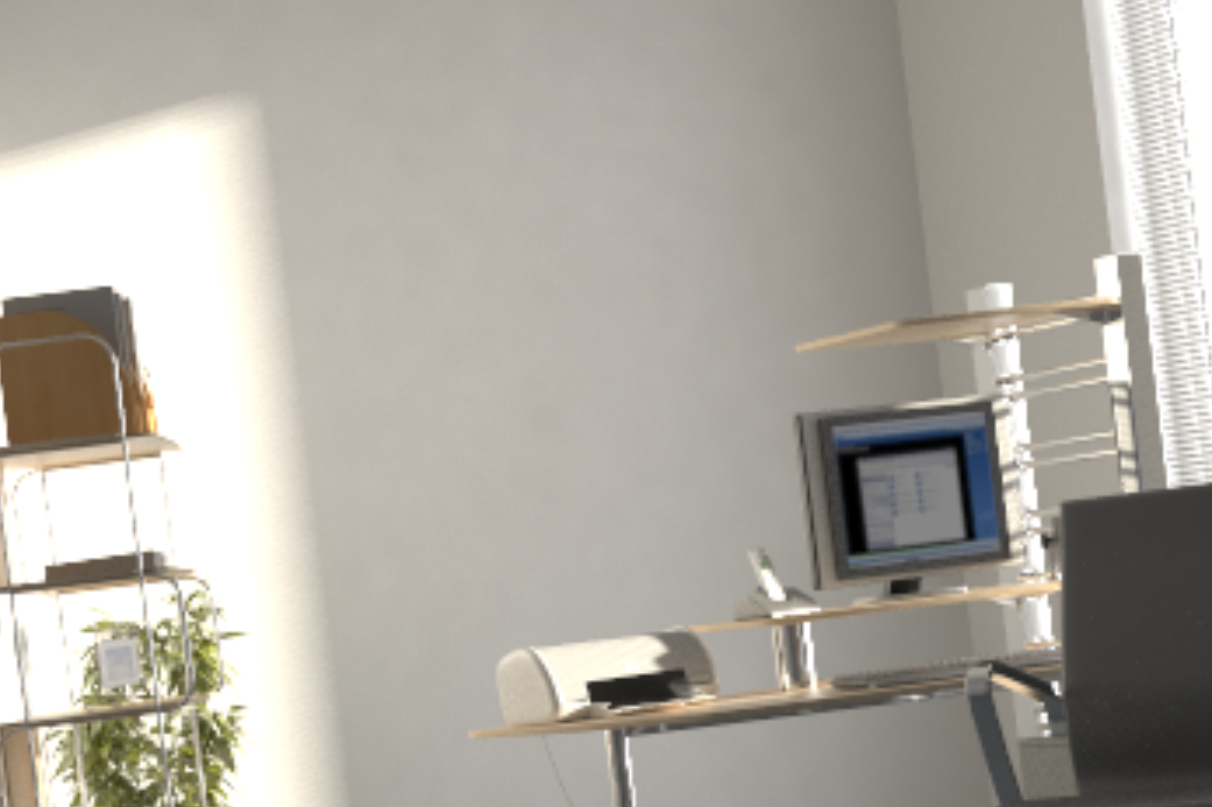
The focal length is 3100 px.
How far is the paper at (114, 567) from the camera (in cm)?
602.8
